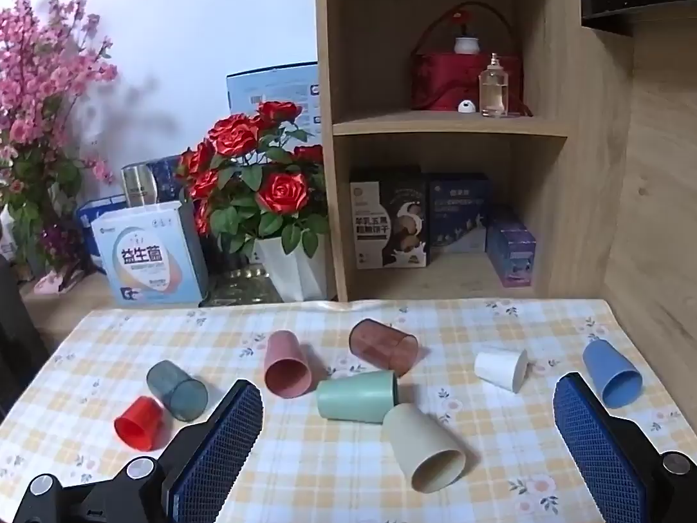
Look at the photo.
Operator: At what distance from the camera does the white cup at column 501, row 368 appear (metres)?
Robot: 0.564
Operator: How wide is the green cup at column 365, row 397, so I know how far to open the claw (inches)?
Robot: 2.5
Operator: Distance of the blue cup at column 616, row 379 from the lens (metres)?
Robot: 0.553
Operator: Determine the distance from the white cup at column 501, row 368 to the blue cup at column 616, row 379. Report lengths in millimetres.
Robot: 194
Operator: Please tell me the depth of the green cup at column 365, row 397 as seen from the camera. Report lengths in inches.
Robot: 19.9
